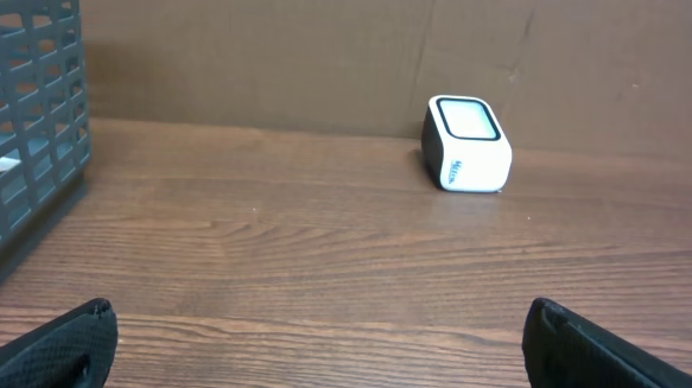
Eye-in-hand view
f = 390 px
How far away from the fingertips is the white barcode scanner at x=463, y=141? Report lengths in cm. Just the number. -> 42.7
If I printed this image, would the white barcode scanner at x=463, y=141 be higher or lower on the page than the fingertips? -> higher
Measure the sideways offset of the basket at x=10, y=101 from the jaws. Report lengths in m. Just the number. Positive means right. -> -0.216
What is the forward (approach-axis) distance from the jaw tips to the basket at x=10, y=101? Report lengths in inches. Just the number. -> 7.8
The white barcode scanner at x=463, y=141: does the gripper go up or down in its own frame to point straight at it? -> down
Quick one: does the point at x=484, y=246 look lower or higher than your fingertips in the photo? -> higher
